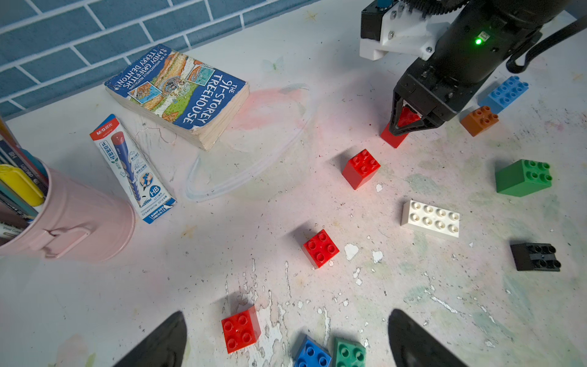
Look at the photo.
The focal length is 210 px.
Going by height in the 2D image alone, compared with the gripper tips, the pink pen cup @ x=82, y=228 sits higher.
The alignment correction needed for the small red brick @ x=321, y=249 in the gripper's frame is 0.041 metres right and 0.075 metres down.
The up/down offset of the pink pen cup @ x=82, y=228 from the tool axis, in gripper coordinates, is 0.040 metres down.
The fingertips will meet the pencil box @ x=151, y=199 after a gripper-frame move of 0.196 metres left, 0.051 metres down and 0.203 metres forward.
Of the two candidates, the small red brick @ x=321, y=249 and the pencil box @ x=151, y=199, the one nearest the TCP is the small red brick.
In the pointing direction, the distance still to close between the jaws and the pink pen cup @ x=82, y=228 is 0.121 metres.
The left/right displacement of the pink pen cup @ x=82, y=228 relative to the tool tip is 0.220 metres left.
